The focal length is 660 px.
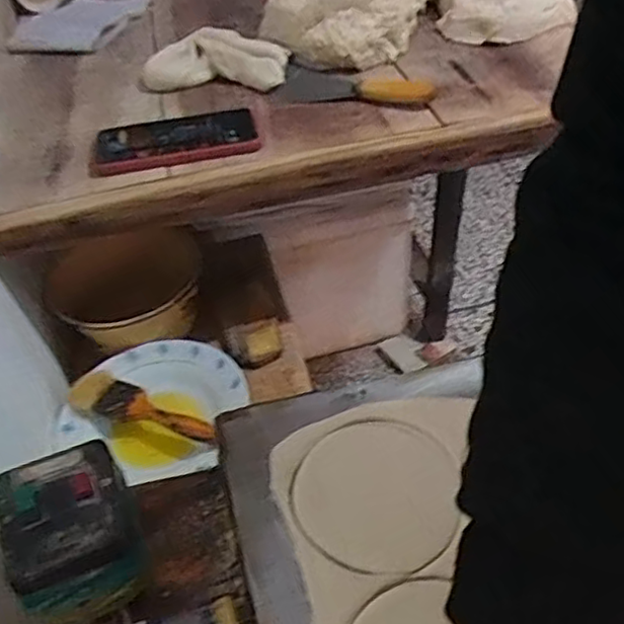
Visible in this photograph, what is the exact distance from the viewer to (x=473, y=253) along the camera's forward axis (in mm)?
1618

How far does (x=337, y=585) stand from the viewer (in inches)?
16.95

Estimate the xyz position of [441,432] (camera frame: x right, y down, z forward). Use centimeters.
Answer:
(9.8, 9.1, 50.2)

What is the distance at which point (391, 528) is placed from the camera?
45.5 cm

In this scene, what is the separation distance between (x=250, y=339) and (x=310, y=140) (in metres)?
0.254

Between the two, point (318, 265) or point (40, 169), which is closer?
point (40, 169)

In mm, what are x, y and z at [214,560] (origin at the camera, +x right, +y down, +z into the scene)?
(-69, 176, 470)

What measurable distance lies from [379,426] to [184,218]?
286 mm

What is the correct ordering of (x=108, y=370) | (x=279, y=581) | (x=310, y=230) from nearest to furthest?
(x=279, y=581) → (x=108, y=370) → (x=310, y=230)

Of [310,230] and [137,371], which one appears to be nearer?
[137,371]

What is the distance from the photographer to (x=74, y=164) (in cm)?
67.1

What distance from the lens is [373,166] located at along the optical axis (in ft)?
2.177

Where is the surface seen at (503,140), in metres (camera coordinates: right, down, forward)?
(0.197, -0.177, 0.681)

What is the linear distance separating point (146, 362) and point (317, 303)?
55.5 centimetres

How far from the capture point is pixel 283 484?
1.574 feet

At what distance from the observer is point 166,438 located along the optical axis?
69.6 centimetres

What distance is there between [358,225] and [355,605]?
2.764 feet

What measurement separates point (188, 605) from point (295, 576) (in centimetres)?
7.9

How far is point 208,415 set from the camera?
2.285 feet

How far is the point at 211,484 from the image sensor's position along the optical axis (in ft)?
1.672

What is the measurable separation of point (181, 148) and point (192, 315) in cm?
21.1

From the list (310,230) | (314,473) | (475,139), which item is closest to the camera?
(314,473)

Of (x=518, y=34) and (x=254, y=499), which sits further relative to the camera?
(x=518, y=34)
